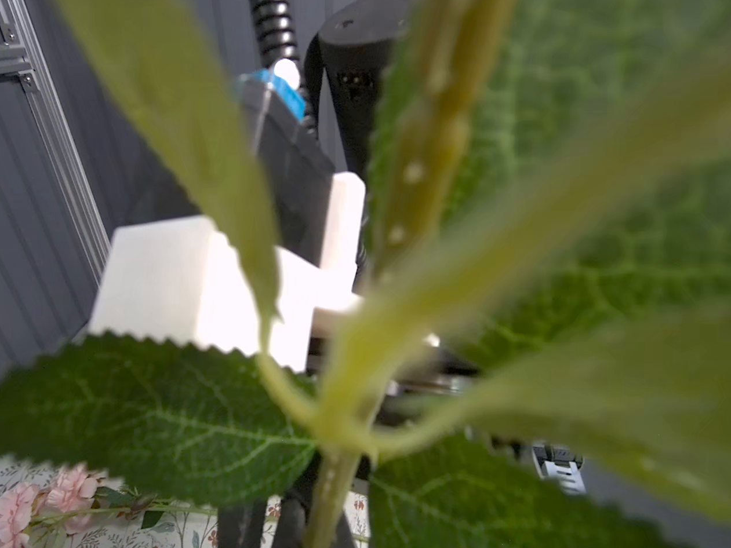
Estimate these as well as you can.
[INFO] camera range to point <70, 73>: 0.624 m
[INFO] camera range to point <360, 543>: 0.411 m
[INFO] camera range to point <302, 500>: 0.084 m
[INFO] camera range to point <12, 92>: 0.583 m
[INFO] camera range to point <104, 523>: 0.424 m
